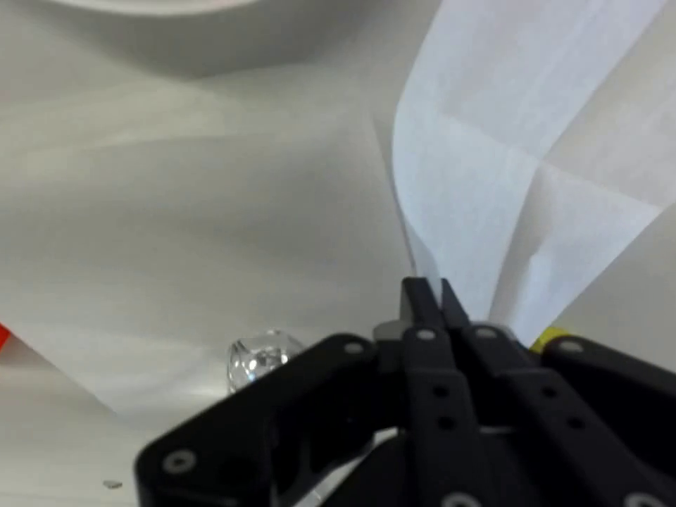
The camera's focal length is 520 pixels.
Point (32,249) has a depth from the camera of 8.1 inches.
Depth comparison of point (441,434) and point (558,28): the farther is point (558,28).
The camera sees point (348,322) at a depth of 10.4 inches.
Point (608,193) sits 8.4 inches from the camera.
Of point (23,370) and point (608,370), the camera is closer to point (608,370).
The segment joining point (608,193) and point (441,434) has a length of 6.7 inches.
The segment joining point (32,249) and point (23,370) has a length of 4.4 inches.
